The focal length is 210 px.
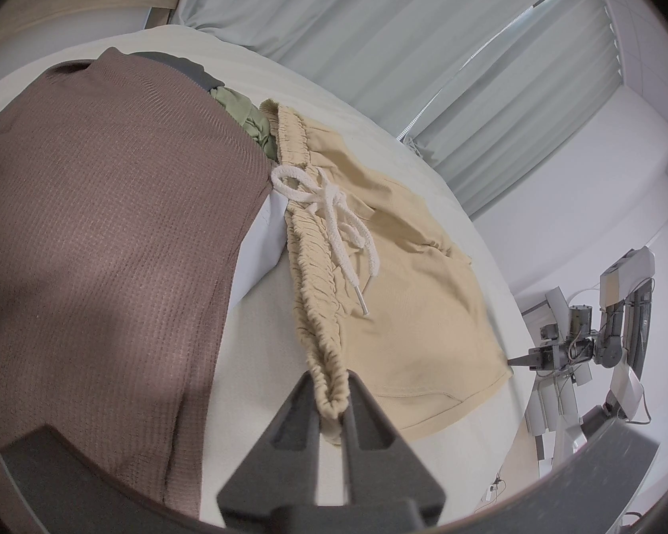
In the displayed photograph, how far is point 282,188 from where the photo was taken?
15.1cm

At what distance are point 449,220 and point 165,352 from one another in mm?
769

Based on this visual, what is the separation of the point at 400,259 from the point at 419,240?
52 mm

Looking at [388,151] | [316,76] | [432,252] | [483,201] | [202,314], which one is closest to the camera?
[202,314]

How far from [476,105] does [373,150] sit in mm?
1156

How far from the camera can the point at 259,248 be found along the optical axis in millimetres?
141

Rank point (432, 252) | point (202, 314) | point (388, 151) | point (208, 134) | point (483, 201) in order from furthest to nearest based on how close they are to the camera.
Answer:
1. point (483, 201)
2. point (388, 151)
3. point (432, 252)
4. point (208, 134)
5. point (202, 314)

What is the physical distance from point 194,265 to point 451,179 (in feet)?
6.46

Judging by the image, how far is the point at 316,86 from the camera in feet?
2.56

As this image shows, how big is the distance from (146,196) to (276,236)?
0.300ft

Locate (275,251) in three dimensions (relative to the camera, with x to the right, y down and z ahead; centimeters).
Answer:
(-4.4, -1.2, 15.2)

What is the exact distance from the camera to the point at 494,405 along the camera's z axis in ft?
0.82

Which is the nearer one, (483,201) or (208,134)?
(208,134)

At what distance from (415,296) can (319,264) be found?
142 millimetres

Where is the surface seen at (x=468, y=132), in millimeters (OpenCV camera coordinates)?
(967, -953, 1149)

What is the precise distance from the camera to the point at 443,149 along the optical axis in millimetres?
1280

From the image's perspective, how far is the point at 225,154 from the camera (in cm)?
12.9

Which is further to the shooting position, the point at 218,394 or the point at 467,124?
the point at 467,124

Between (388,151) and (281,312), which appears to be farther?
(388,151)

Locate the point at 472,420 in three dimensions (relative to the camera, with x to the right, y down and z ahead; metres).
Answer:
(0.182, 0.200, 0.202)

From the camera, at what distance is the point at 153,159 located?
0.09m

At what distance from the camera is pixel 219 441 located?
0.08m

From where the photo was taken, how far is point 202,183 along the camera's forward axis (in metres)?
0.11
